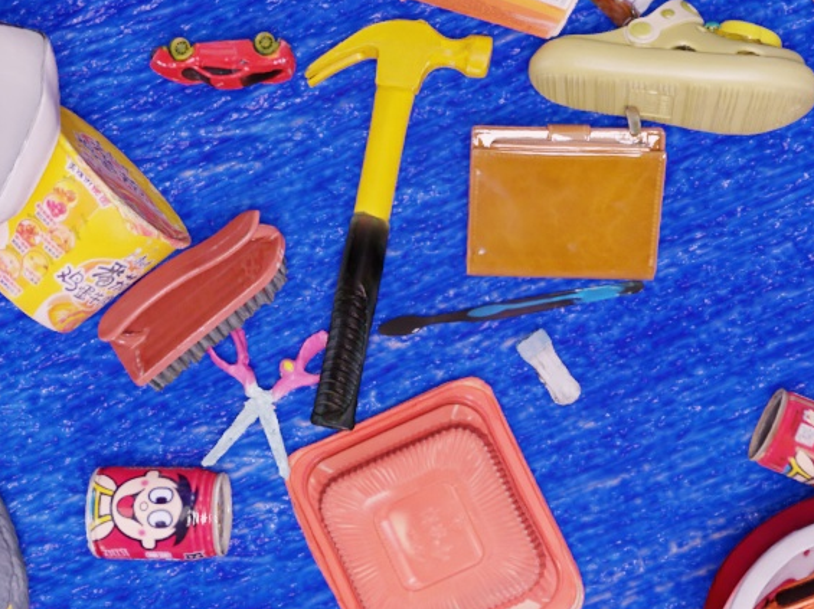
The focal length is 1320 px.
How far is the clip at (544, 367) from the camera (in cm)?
92.7
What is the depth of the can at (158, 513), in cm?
93.7
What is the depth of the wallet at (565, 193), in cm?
91.1
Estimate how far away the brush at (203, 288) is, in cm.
93.6
